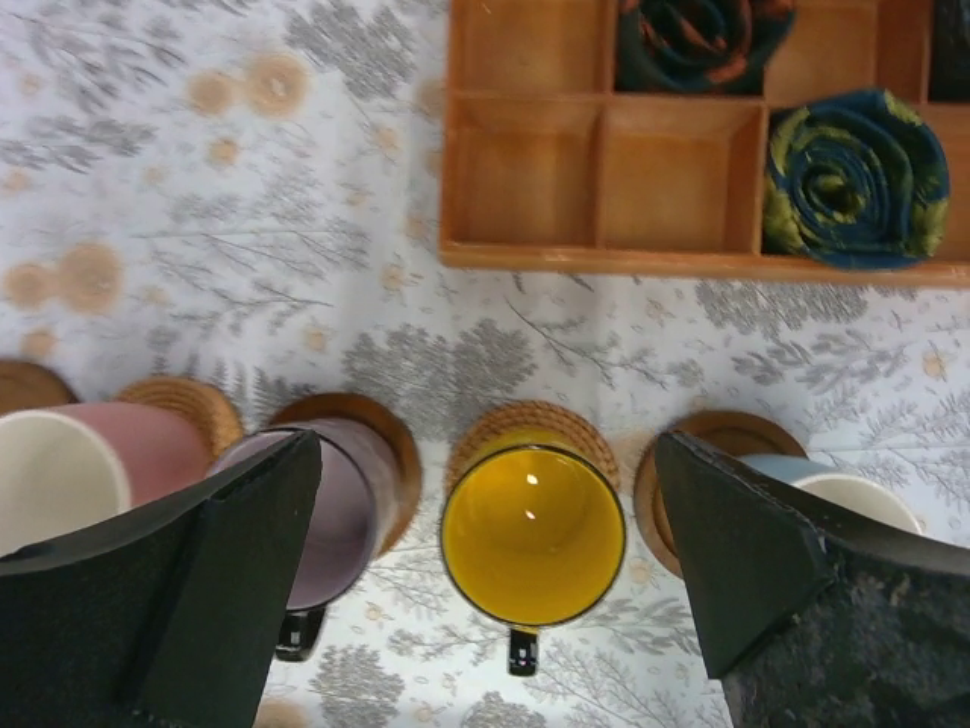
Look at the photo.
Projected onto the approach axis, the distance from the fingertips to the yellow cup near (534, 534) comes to 7.5 cm.
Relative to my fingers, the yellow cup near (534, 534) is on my right.
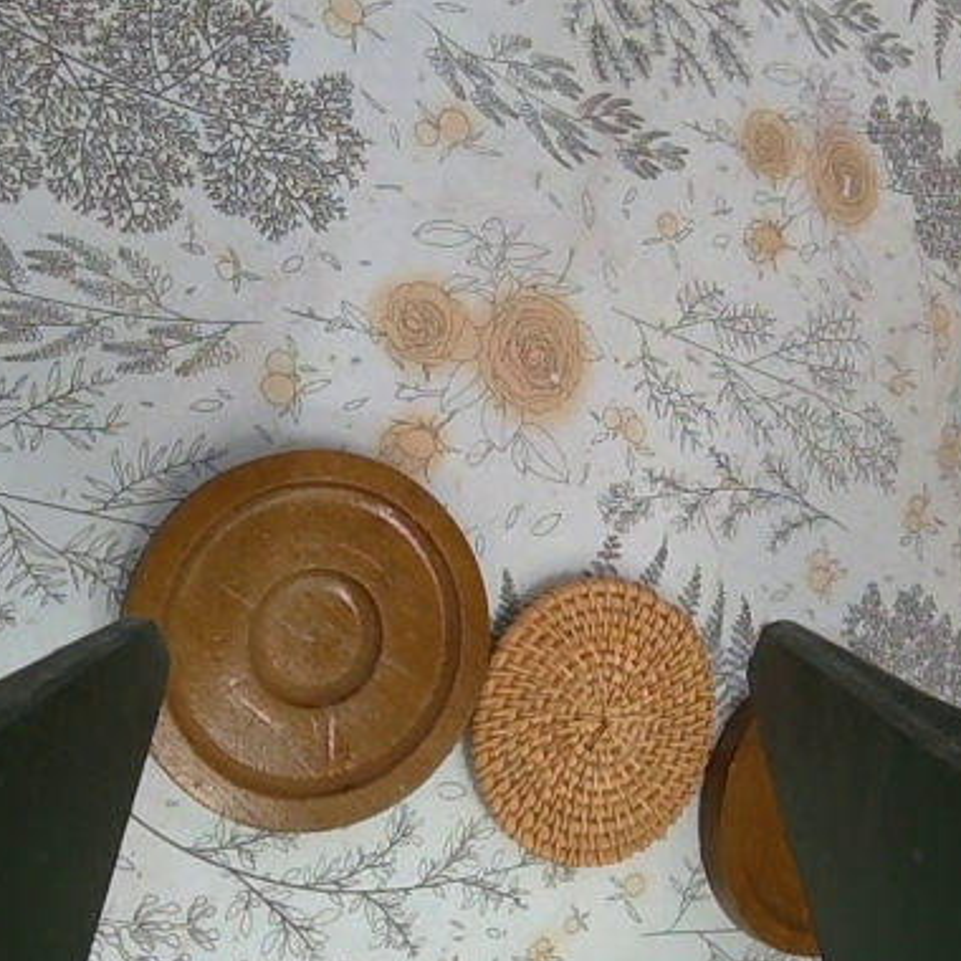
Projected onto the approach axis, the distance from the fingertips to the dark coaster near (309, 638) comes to 7.4 cm.
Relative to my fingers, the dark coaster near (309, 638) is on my left.
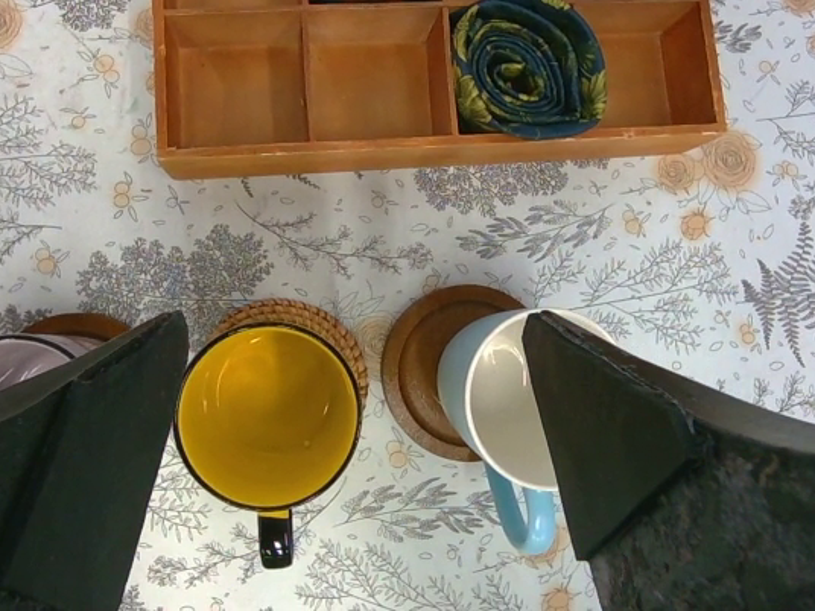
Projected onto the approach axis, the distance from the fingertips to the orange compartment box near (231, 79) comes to 25.3 cm.
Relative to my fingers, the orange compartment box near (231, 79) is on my left.
